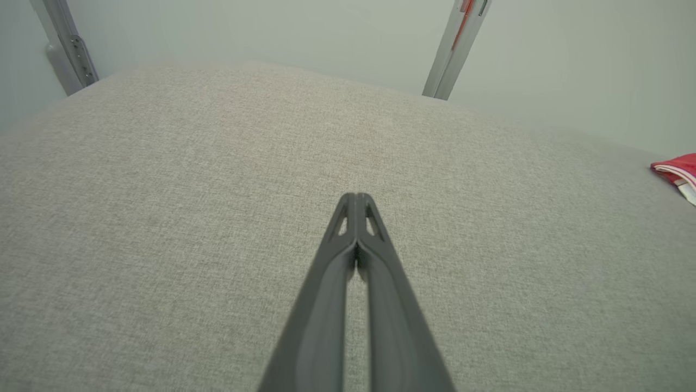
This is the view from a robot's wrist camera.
How far does the camera sit from the spot at pixel column 419, row 238 (metres)? About 0.200m from the camera.
Identify whichever of the spot at pixel column 608, row 66 and the spot at pixel column 404, row 148 lies farther from the camera. The spot at pixel column 608, row 66 is more distant.
Can you measure the spot at pixel column 526, row 373 to the spot at pixel column 404, row 148 (metres)? About 0.204m.
